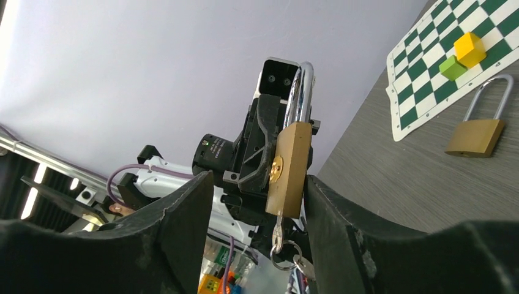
In the direction the gripper is pointing, how far off is the shackle @ (300, 96)? Answer in a sentence. Answer: Along the tool axis, the shackle @ (300, 96) sits beyond the tool tip by 3.5cm.
In the direction the gripper is pointing, how far off is the small silver key @ (305, 266)? Answer in a sentence. Answer: Along the tool axis, the small silver key @ (305, 266) sits beyond the tool tip by 4.2cm.
In the direction the gripper is pointing, how far off is the padlock @ (476, 134)? Answer in a sentence. Answer: Along the tool axis, the padlock @ (476, 134) sits beyond the tool tip by 13.5cm.
Left or right: which way must the jaws travel to line up with the thin key @ (276, 240)? Answer in a sentence. Answer: Relative to my fingers, the thin key @ (276, 240) is on my right.
What lateral offset separates the shackle @ (300, 96) from the gripper's fingertips? Answer in a sentence. Answer: The left/right displacement of the shackle @ (300, 96) relative to the tool tip is 2.5cm to the right.
Tell me which way, left or right, the TCP should go for the small silver key @ (305, 266). Answer in a sentence. Answer: Relative to the end effector, the small silver key @ (305, 266) falls on the right.
Does the end effector need a leftward or rightward shift to align with the padlock @ (476, 134)? Answer in a sentence. Answer: Horizontally, the padlock @ (476, 134) is offset from the gripper to the right.
